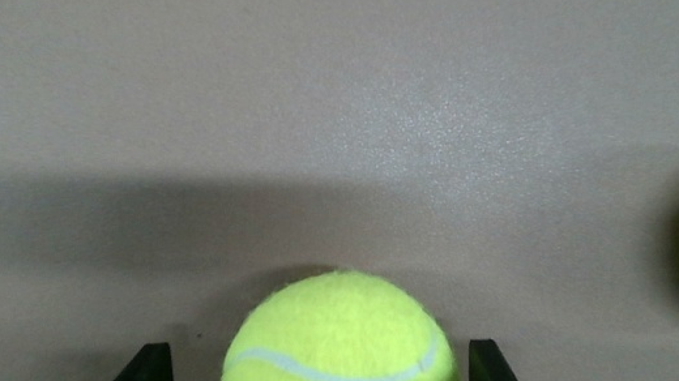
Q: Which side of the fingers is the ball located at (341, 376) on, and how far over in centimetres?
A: 0.7 centimeters to the right.
